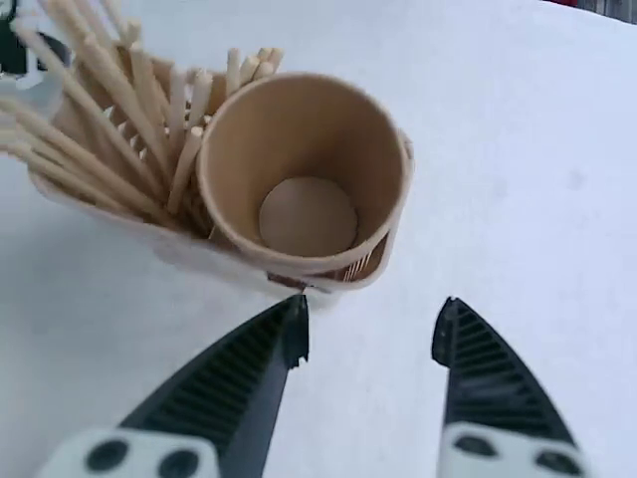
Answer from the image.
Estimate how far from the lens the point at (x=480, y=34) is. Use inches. 15.9 in
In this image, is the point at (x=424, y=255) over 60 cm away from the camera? no
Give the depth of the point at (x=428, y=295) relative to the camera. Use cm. 35.6 cm
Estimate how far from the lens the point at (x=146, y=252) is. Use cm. 34.8 cm
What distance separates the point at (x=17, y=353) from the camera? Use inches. 13.0 in
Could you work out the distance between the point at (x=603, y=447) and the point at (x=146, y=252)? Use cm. 37.8 cm
